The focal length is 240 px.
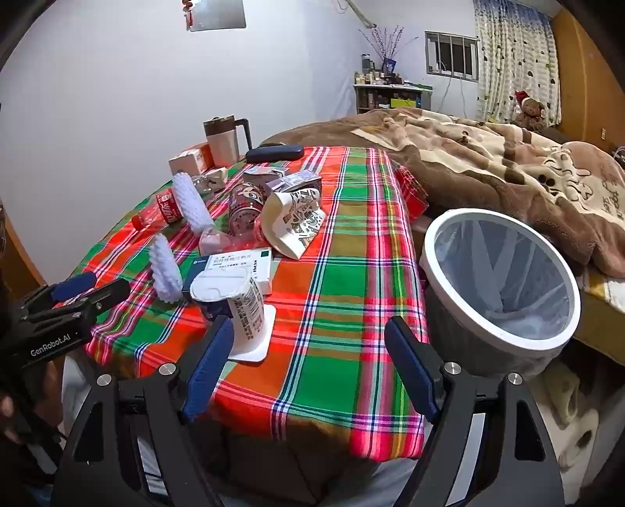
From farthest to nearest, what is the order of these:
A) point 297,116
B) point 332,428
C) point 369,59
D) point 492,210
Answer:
1. point 369,59
2. point 297,116
3. point 492,210
4. point 332,428

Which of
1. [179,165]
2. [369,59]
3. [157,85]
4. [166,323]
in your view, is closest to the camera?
[166,323]

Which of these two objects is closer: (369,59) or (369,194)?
(369,194)

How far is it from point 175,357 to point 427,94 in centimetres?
278.2

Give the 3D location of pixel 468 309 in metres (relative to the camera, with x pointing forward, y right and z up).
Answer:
(0.175, 0.145, -0.045)

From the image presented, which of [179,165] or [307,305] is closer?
[307,305]

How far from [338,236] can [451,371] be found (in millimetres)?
236

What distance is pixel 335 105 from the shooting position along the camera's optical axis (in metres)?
1.841

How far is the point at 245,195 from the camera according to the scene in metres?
0.303

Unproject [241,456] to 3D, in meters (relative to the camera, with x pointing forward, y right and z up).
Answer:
(0.433, -0.162, -0.495)

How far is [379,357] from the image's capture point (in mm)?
169

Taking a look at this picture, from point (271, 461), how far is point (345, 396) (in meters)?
0.510

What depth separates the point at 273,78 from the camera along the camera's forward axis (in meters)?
1.269

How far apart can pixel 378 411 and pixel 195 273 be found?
0.217 meters

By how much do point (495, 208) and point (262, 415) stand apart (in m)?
0.601

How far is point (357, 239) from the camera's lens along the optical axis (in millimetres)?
283

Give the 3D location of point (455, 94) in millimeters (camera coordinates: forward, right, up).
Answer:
(1667, 1529, 1679)

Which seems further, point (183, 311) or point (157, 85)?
point (157, 85)

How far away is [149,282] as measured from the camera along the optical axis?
0.263 meters

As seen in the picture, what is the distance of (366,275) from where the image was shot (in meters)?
0.235

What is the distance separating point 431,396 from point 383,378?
10.4 centimetres

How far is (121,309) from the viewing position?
0.748ft

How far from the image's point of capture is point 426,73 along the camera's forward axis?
1.722 m
